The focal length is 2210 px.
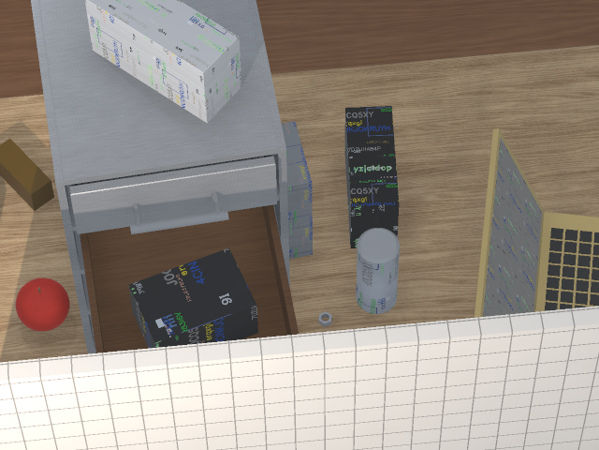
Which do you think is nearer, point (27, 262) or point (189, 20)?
point (189, 20)

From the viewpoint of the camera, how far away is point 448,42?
421.2cm

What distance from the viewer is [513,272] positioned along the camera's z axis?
2.771 meters

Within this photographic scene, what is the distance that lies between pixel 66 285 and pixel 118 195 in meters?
0.491

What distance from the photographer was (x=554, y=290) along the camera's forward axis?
285.8 cm

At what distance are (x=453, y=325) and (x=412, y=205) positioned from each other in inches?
30.88

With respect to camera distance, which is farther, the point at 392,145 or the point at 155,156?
the point at 392,145

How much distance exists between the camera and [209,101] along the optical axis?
240.9cm

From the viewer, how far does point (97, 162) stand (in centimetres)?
241.1

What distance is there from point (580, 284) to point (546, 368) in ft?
2.092

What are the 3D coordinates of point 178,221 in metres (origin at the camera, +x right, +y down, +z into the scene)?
(-0.133, -0.004, 2.424)

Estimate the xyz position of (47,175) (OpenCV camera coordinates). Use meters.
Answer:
(-0.340, -0.066, 2.977)

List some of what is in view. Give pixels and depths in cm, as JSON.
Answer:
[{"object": "block", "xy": [24, 175], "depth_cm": 292.9}, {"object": "box", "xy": [169, 51], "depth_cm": 237.3}]

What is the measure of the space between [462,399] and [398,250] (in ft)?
1.646

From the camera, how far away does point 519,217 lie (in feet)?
9.253

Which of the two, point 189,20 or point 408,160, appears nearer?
point 189,20

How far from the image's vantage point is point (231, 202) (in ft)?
8.105

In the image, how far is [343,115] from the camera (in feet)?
9.924
